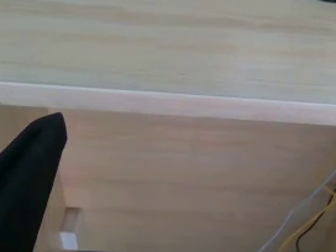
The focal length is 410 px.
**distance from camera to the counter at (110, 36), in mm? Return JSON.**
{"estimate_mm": 322}

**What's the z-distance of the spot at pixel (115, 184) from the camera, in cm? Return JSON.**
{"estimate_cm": 101.3}

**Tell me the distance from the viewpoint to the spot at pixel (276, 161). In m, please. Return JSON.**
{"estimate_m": 0.922}

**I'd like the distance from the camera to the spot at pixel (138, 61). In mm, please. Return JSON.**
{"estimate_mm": 295}

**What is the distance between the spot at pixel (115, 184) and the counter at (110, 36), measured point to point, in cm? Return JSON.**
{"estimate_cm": 73.0}

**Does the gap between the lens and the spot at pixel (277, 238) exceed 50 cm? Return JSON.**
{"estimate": true}

